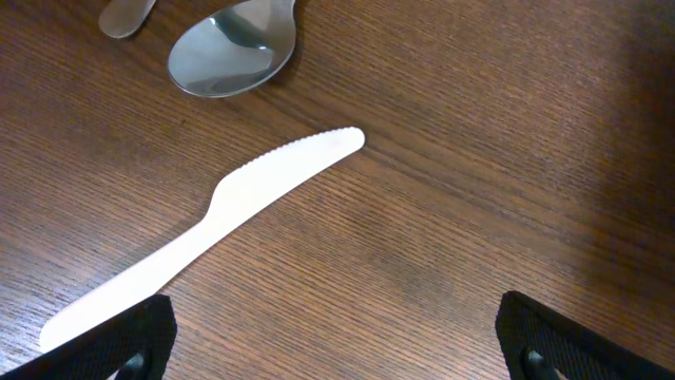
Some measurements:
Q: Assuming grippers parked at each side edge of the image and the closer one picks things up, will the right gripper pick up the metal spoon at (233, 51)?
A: No
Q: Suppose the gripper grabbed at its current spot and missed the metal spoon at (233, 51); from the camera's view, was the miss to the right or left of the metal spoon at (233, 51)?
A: Right
